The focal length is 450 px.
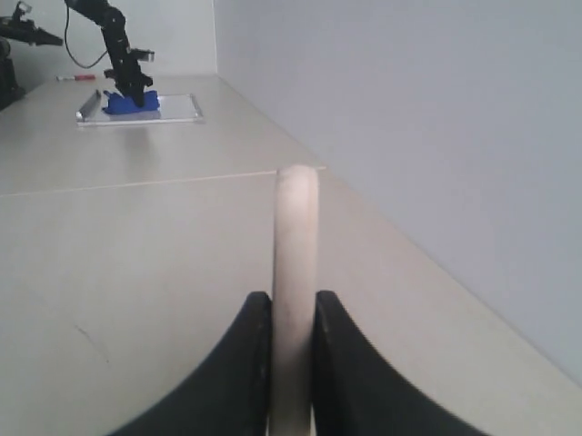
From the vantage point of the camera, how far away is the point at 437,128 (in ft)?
1.577

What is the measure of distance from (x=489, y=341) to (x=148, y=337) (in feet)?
0.937

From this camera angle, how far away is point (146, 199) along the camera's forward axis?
659mm

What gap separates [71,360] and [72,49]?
1.815m

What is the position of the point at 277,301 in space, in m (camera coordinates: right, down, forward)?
(-0.003, 0.022, 0.099)

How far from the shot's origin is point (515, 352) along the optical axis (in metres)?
0.366

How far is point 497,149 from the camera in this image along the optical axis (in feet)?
1.308

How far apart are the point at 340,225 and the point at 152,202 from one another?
27.4 centimetres

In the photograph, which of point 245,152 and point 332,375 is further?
point 245,152

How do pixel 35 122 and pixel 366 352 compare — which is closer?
pixel 366 352

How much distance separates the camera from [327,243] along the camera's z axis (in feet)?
1.763

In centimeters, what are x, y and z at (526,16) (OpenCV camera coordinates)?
(18.7, -14.5, 35.6)

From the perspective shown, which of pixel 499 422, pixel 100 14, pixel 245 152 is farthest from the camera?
pixel 100 14

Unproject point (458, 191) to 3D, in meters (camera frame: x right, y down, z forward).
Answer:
(0.171, -0.010, 0.455)

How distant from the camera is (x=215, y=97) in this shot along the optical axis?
4.868 ft

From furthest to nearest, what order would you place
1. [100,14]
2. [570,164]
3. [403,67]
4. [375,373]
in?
1. [100,14]
2. [403,67]
3. [570,164]
4. [375,373]

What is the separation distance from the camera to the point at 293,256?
9.7 cm

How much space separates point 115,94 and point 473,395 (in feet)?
3.847

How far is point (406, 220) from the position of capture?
0.556 metres

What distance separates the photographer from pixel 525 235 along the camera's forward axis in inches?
14.79

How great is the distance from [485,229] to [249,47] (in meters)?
1.086

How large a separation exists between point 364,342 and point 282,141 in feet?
2.915
